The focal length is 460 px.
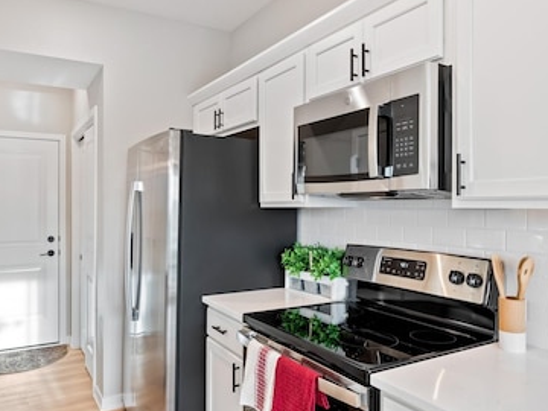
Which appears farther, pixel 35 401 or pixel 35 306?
pixel 35 306

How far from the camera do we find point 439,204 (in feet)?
6.51

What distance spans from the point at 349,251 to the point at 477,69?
115 centimetres

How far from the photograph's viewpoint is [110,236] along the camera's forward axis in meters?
3.23

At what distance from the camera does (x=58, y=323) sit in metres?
4.58

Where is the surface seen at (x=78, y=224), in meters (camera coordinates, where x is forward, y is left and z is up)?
(4.49, 1.95, -0.19)

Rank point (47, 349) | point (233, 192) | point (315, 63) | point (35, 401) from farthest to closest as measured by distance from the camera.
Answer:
point (47, 349)
point (35, 401)
point (233, 192)
point (315, 63)

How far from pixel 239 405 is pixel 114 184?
181cm

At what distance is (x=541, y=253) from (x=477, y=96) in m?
0.59

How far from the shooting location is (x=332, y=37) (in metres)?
2.06

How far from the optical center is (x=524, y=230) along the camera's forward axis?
1.64 meters

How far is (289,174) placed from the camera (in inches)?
91.8

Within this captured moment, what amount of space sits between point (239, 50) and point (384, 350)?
8.93 ft

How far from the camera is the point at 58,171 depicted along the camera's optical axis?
458 centimetres

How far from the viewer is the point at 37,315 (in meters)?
4.48

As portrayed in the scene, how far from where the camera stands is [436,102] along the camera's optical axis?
1.55 meters

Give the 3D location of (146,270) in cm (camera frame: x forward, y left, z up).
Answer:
(264, 74, -37)

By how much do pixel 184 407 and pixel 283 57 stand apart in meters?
1.93

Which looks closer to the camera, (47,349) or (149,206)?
(149,206)

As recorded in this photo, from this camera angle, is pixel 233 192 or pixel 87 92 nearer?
pixel 233 192

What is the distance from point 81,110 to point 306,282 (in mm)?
2843

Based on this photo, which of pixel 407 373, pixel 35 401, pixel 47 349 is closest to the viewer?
pixel 407 373

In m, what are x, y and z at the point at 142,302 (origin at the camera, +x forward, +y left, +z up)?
(2.68, 0.78, -0.57)
